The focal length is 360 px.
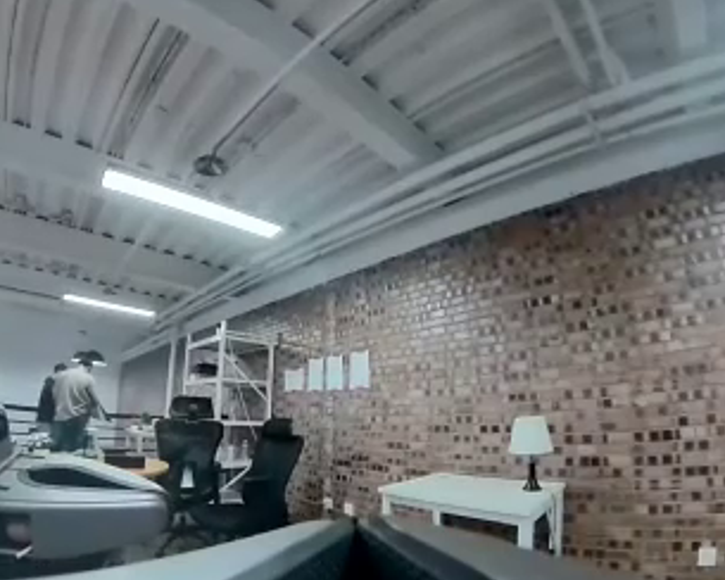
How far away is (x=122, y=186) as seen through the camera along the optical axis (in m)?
1.712

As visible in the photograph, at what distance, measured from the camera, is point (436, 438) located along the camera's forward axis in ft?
6.900

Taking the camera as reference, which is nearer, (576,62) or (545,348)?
(576,62)

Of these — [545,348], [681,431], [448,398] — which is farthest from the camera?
[448,398]

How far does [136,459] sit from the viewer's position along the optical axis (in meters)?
1.736

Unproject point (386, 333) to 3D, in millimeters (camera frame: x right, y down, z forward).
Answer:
(176, 323, 2605)

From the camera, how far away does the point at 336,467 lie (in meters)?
2.588

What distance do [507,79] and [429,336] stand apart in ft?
5.362

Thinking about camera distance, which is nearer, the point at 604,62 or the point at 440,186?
the point at 604,62

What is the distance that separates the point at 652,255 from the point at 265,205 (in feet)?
9.167

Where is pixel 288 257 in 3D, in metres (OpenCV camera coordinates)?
(-0.652, -0.290, 3.135)

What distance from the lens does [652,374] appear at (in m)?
1.405

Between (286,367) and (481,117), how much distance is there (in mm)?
2648

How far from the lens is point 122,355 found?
501.0 centimetres

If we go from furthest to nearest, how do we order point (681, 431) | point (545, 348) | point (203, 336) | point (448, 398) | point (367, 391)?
point (203, 336)
point (367, 391)
point (448, 398)
point (545, 348)
point (681, 431)

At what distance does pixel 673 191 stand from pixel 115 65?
3.026 m

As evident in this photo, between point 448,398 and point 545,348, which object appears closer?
point 545,348

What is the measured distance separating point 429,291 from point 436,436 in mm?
973

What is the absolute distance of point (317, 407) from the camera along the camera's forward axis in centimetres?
290.7

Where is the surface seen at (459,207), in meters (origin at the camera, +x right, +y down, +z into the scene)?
(0.671, -0.574, 2.420)

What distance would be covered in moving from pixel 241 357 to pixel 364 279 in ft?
6.301

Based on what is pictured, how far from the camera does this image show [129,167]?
2.353m

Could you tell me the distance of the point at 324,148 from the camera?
93.28 inches
